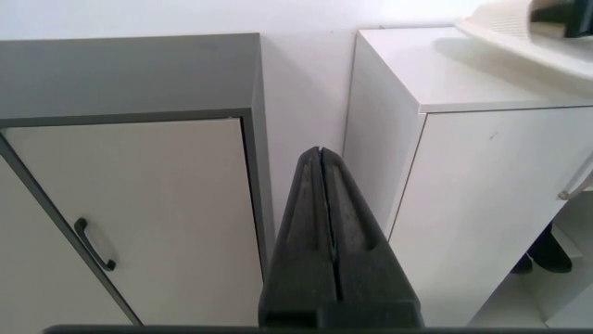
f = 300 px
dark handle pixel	[90, 246]
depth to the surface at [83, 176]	11.3 inches.
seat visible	0.
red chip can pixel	Not found.
